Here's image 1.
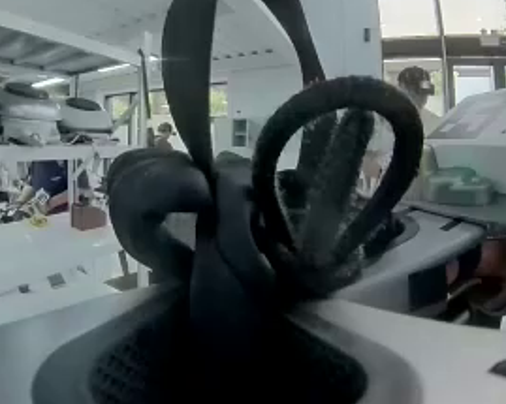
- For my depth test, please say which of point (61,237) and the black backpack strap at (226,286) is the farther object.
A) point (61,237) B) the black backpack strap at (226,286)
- A)
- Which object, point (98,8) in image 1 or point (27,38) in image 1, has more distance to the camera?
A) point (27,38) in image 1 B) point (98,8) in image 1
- B)
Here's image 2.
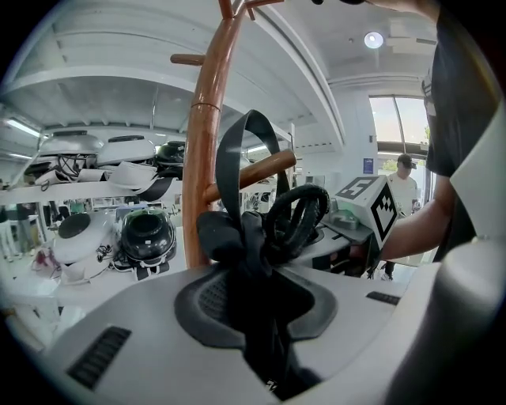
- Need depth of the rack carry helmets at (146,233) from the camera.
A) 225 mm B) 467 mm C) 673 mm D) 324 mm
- B)
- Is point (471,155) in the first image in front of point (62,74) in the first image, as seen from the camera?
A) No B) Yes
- B)
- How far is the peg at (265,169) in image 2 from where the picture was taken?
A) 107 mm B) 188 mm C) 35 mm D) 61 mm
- A)
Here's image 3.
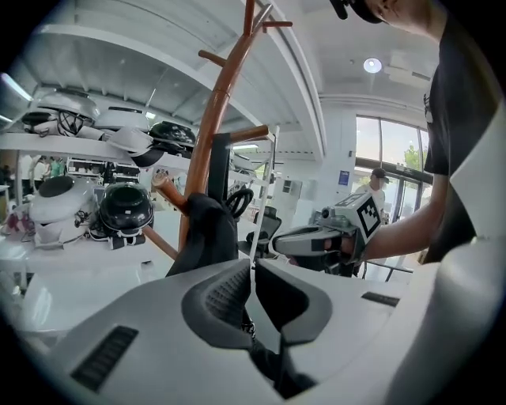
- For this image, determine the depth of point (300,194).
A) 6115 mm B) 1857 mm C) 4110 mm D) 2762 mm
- C)
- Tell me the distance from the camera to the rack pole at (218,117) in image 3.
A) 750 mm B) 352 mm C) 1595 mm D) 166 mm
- D)
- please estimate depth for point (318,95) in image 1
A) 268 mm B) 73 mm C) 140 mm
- B)
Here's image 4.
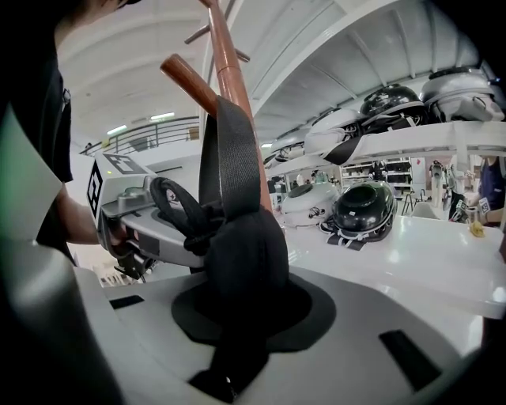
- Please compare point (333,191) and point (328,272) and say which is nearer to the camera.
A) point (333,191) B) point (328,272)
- B)
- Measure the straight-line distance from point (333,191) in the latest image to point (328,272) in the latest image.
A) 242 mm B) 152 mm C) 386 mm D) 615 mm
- D)
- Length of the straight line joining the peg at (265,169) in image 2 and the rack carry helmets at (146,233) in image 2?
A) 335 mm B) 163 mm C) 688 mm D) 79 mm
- C)
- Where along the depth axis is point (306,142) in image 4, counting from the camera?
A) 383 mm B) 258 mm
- A)
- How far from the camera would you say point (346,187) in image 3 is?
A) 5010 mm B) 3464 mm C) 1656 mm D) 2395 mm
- B)
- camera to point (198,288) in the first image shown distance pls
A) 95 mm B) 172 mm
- A)
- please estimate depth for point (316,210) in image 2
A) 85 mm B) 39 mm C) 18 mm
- A)
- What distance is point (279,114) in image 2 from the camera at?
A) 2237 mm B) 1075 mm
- A)
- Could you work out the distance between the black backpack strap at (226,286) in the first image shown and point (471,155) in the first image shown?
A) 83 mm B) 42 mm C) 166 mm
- C)
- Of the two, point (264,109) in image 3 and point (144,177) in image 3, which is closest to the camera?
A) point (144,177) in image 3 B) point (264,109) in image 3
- B)
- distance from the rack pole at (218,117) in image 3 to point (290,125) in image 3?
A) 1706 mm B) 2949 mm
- B)
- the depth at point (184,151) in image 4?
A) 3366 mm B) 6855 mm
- A)
